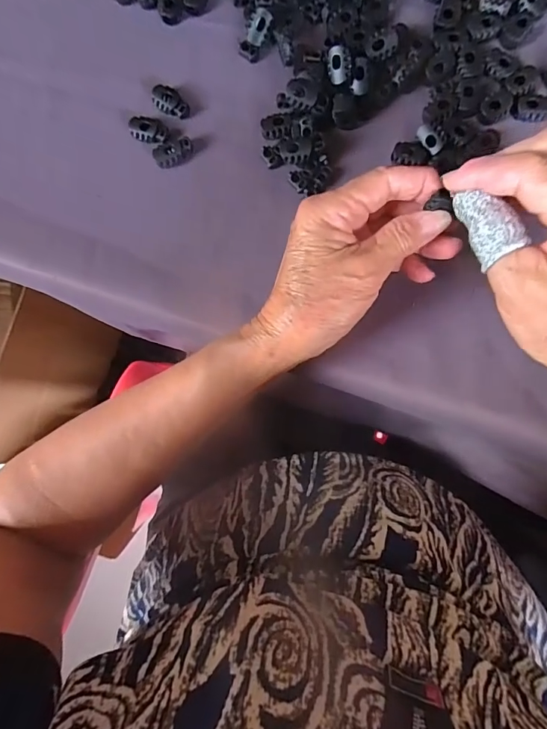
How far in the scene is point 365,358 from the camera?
0.29m

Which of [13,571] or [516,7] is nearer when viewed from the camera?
[13,571]

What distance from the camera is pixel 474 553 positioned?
28.2cm

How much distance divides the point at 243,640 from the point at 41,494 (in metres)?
0.15

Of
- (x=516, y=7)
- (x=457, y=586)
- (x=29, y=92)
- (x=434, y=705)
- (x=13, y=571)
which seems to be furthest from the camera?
(x=29, y=92)

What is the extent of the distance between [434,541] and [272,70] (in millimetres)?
343

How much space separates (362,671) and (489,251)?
0.21 m

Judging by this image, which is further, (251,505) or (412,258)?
(251,505)

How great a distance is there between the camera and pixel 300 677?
0.18m

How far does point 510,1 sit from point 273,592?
40.3 cm

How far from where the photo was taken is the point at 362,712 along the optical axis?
0.578 feet

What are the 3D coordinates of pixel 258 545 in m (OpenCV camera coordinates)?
(-0.010, 0.119, 0.279)

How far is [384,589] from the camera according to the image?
0.24 meters

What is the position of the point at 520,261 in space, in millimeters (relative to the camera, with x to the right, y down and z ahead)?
(117, -49, 202)

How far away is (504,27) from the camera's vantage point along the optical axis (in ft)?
0.94

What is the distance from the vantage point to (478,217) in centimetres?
21.3

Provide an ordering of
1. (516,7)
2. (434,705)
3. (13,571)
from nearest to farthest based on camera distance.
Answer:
1. (434,705)
2. (13,571)
3. (516,7)

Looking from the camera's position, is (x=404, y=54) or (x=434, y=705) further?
(x=404, y=54)

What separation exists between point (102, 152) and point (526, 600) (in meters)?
0.43

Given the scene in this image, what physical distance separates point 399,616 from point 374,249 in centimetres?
19.8

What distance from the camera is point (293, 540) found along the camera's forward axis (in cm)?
27.4

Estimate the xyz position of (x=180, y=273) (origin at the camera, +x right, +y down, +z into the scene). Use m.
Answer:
(-0.068, -0.066, 0.312)

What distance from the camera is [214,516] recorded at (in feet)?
1.04
